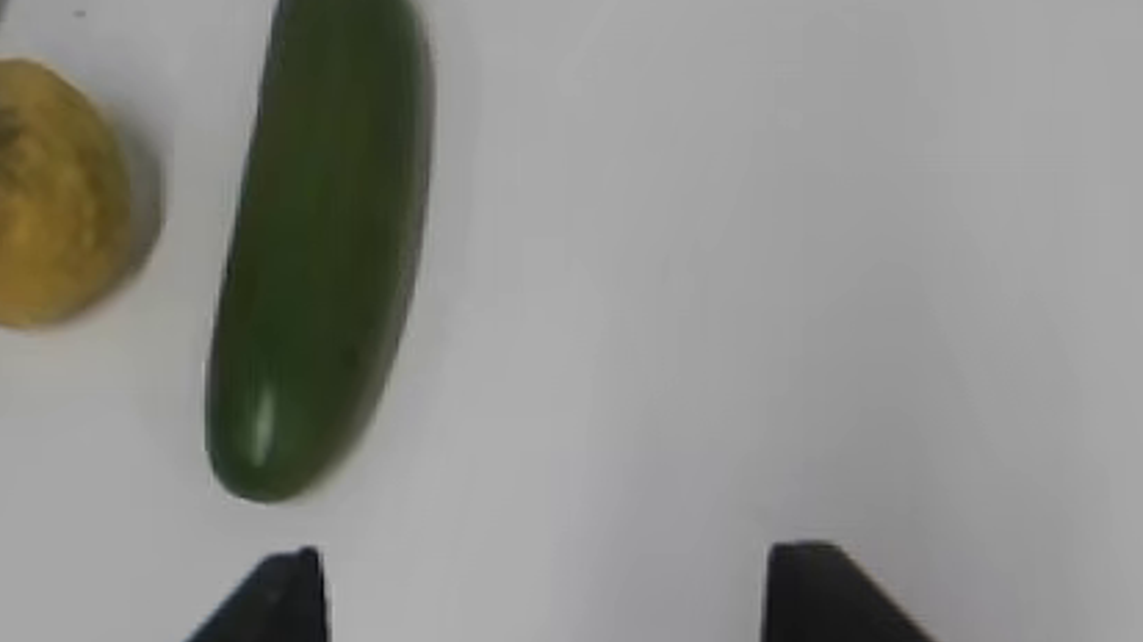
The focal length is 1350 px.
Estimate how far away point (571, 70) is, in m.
0.436
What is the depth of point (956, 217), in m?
0.407
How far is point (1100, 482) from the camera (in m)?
0.370
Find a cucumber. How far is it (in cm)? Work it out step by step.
Position in the image: (319, 267)
Edges: (239, 207), (419, 242)
Span in pixels = √((419 - 239)² + (242 - 207)²) = 183 px
Real span ≈ 5.2 cm
Distance = focal length × real span / span in pixels = 1350 × 5.2 / 183 = 38.4 cm
